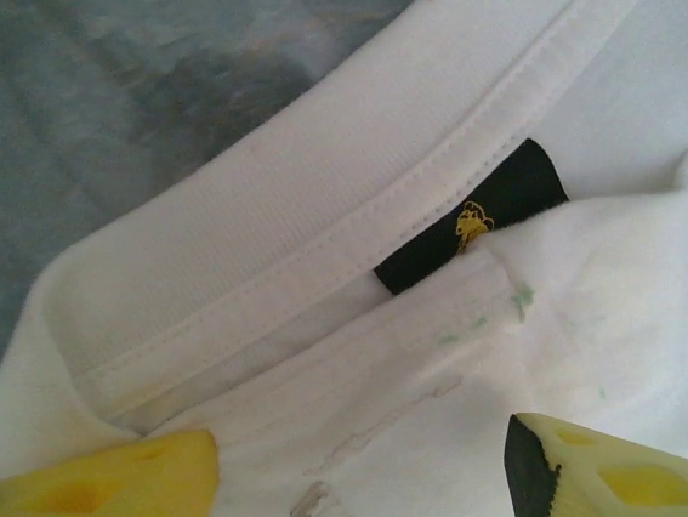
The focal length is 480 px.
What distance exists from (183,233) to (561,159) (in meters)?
0.079

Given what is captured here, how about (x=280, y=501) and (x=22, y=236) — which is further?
(x=280, y=501)

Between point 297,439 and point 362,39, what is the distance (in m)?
0.080

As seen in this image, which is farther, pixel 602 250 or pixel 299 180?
pixel 602 250

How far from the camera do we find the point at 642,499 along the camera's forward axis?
7.0cm

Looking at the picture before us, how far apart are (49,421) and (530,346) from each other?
0.331 feet

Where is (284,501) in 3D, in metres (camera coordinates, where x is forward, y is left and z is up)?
(0.104, 0.013, -0.054)

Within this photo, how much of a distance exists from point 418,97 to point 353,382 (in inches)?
2.33

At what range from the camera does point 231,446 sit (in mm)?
97

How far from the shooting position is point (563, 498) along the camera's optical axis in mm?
68

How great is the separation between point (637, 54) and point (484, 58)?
0.113ft

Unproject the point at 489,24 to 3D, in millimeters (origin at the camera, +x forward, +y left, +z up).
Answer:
(88, -27, 43)

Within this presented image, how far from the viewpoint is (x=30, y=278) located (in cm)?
8.0

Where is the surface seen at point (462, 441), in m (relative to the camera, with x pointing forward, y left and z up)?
(0.113, -0.028, -0.044)

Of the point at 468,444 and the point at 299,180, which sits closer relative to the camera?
the point at 299,180

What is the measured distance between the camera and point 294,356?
0.318 ft

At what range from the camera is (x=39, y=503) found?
6.6 centimetres

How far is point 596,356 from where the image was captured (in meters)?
0.118

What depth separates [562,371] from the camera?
0.116 metres

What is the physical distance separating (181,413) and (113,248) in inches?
1.36

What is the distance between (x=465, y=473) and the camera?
115mm
